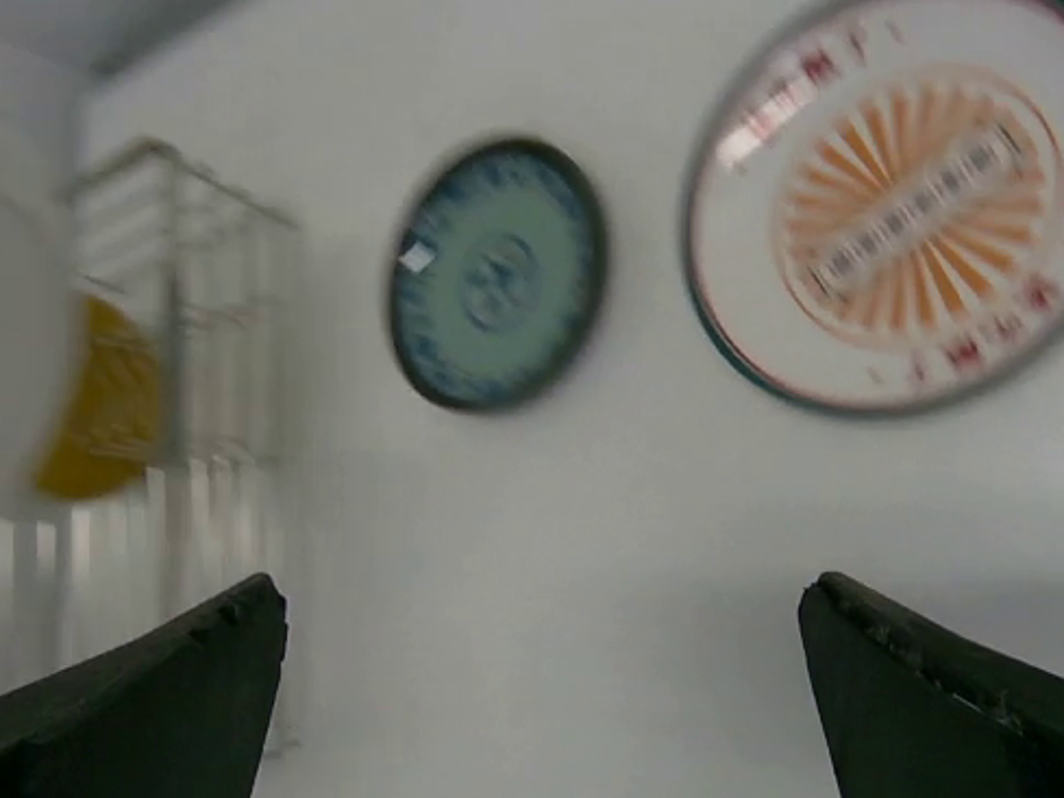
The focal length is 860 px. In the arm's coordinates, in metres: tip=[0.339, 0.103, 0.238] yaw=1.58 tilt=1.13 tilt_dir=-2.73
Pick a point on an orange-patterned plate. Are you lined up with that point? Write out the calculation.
Orange-patterned plate: at (912, 185)
Going straight down, the gripper lands at: (924, 592)
Error right in the image: about 0.009 m
Error up in the image: about 0.163 m
Image right, in the arm's axes = (cos(yaw), sin(yaw)) = (cos(1.58), sin(1.58)) = (-0.009, 1.000)
Image up, in the arm's axes = (-sin(yaw), cos(yaw)) = (-1.000, -0.009)
Move = error right * image right + error up * image up = 0.009 * (-0.009, 1.000) + 0.163 * (-1.000, -0.009) = (-0.163, 0.008) m
Goal = tip + move = (0.339, 0.103) + (-0.163, 0.008) = (0.176, 0.111) m
Length of the move = sqrt((-0.163)^2 + 0.008^2) = 0.163 m
Lined up (within 0.02 m)? 0.163 >= 0.02, so no
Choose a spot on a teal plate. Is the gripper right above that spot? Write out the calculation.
Teal plate: at (497, 270)
Going straight down, the gripper lands at: (924, 592)
Error right in the image: about -0.205 m
Error up in the image: about 0.175 m
Image right, in the arm's axes = (cos(yaw), sin(yaw)) = (cos(1.58), sin(1.58)) = (-0.009, 1.000)
Image up, in the arm's axes = (-sin(yaw), cos(yaw)) = (-1.000, -0.009)
Move = error right * image right + error up * image up = -0.205 * (-0.009, 1.000) + 0.175 * (-1.000, -0.009) = (-0.173, -0.207) m
Goal = tip + move = (0.339, 0.103) + (-0.173, -0.207) = (0.166, -0.104) m
Length of the move = sqrt((-0.173)^2 + (-0.207)^2) = 0.270 m
Lined up (within 0.02 m)? 0.270 >= 0.02, so no
